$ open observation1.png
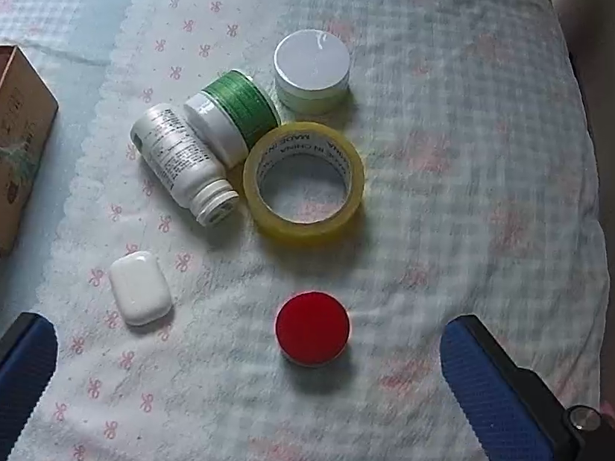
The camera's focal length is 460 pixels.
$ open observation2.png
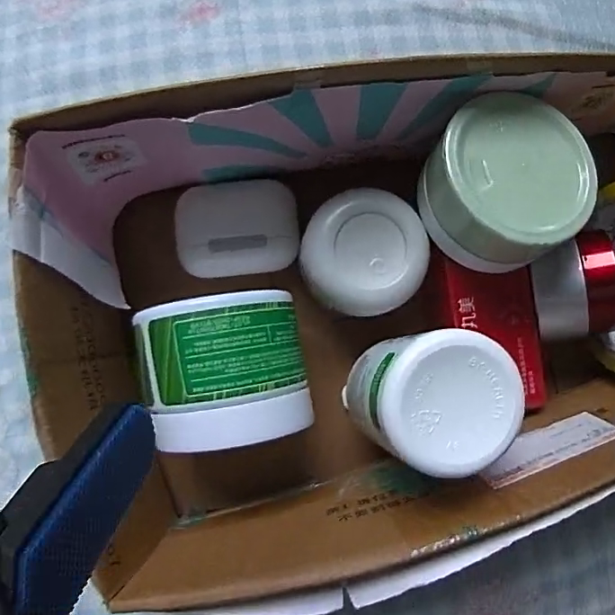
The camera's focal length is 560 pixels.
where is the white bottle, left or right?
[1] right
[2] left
[1] right
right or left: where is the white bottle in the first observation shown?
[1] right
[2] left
[2] left
